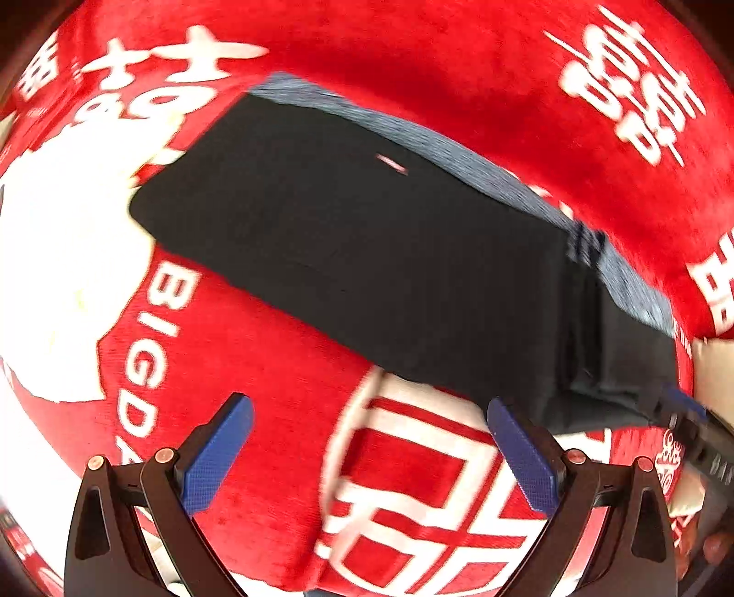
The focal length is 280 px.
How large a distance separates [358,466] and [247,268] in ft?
0.473

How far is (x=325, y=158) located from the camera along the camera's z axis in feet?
0.587

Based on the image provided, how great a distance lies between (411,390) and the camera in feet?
0.590

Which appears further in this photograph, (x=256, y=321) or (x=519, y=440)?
(x=256, y=321)

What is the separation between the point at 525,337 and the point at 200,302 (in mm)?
224

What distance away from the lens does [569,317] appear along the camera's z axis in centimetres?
18.3

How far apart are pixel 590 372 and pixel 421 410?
0.435 ft

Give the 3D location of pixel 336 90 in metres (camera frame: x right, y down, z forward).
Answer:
(-0.033, -0.229, 0.226)

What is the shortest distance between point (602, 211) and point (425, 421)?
0.339 metres

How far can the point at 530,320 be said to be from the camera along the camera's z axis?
185mm

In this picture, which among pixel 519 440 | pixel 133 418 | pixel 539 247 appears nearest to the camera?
pixel 519 440

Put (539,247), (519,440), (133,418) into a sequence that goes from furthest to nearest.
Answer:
(539,247)
(133,418)
(519,440)

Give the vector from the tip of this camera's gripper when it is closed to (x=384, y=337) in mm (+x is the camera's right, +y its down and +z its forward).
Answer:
(10, -20, 41)

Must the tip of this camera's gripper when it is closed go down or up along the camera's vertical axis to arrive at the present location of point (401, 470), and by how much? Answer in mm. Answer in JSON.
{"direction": "down", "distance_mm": 70}

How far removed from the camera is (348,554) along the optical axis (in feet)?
0.503

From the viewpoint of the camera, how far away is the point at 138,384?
0.143 m

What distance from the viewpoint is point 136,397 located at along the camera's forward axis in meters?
0.141

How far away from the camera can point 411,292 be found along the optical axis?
0.589 ft

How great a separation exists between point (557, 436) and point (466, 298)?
0.136 meters

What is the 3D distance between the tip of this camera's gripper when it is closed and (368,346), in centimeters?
4.1

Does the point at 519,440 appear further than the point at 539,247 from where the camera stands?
No

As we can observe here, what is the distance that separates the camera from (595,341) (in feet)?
0.548

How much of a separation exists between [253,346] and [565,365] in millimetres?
219

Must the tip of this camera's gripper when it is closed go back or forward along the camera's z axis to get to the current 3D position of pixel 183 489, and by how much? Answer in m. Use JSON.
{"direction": "back", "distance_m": 0.077}

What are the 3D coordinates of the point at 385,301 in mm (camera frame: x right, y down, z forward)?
(10, -7, 174)

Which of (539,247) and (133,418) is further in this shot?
(539,247)

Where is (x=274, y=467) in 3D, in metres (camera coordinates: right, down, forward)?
(-0.061, 0.101, 0.159)
